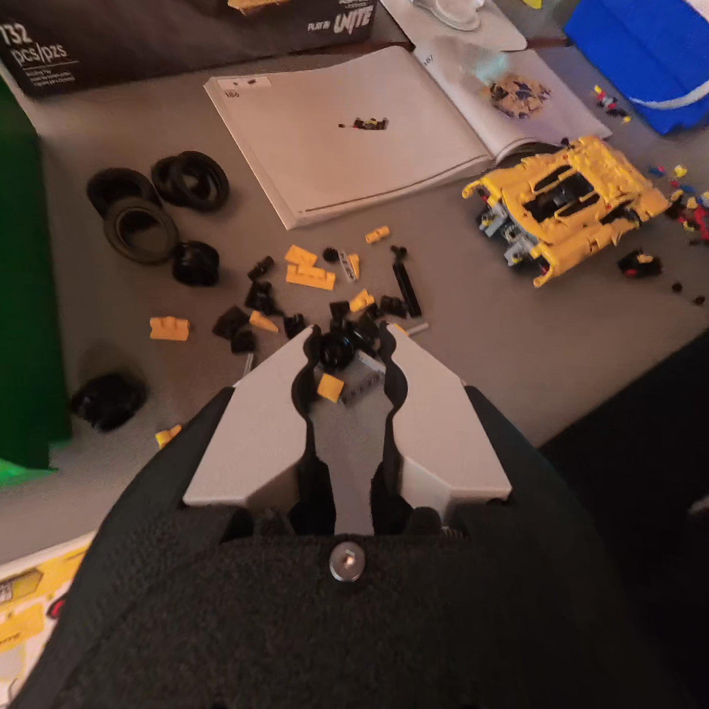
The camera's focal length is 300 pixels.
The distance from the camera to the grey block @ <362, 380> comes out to 236 mm.
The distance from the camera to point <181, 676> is 38 mm.
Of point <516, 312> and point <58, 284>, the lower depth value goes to point <58, 284>.
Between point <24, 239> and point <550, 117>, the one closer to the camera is point <24, 239>.
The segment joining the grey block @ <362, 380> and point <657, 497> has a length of 250 mm.
